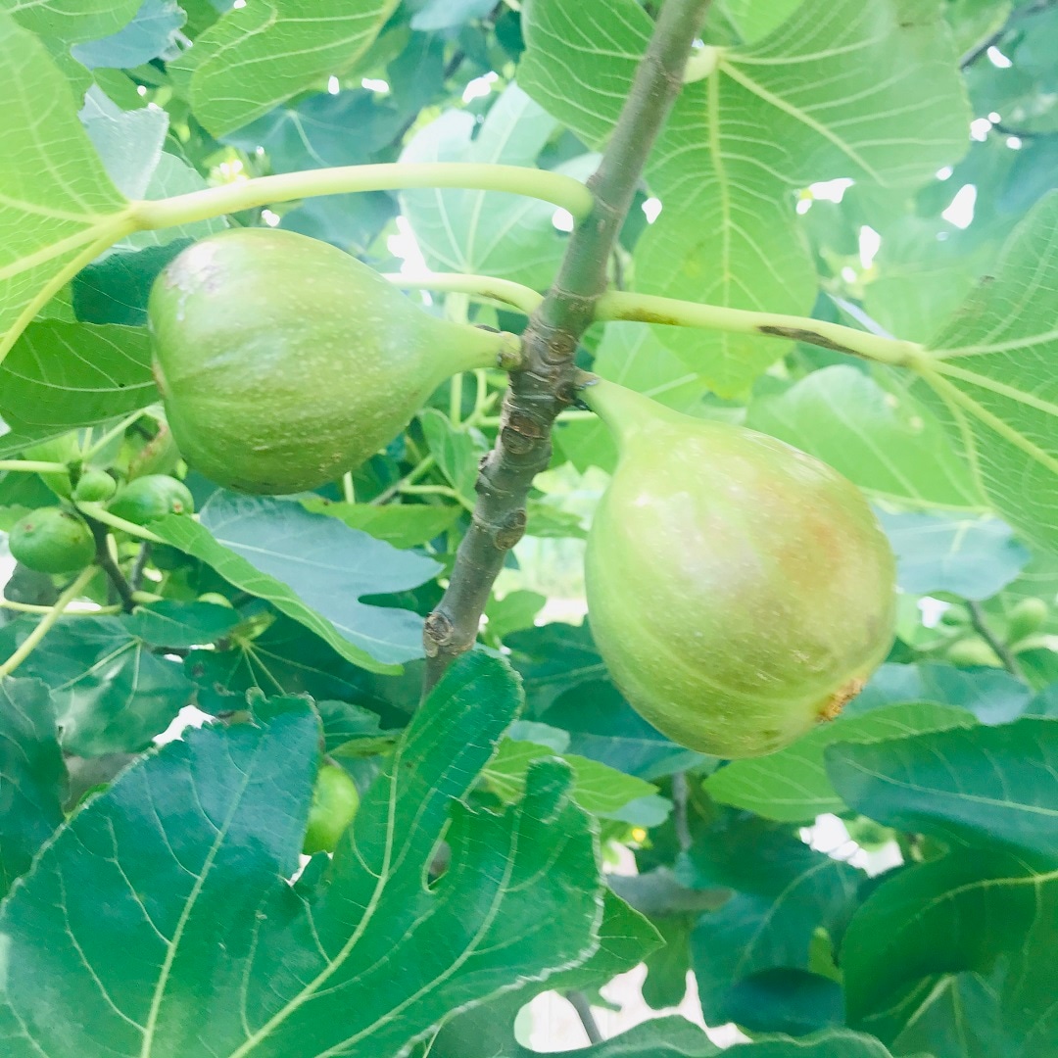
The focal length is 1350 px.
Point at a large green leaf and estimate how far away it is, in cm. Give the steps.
Position in the image: (310, 572)
Endpoints: (170, 515), (420, 627)
Span in the image = sqrt((420 - 170)^2 + (627 - 515)^2) = 274 px
Physical span: about 5.4 cm
Depth = focal length * physical span / span in the image = 1350 * 5.4 / 274 = 26.6 cm
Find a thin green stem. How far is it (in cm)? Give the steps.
Position in the image: (364, 181)
Endpoints: (132, 207), (583, 184)
Span in the image = sqrt((583 - 132)^2 + (207 - 184)^2) = 452 px
Physical span: about 6.4 cm
Depth = focal length * physical span / span in the image = 1350 * 6.4 / 452 = 19.1 cm
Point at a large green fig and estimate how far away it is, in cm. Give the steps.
Position in the image: (732, 579)
Endpoints: (605, 382), (808, 728)
Span in the image = sqrt((808 - 605)^2 + (728 - 382)^2) = 401 px
Physical span: about 5.7 cm
Depth = focal length * physical span / span in the image = 1350 * 5.7 / 401 = 19.2 cm
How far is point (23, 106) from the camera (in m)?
0.173
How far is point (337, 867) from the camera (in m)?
0.193
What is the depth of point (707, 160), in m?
0.257
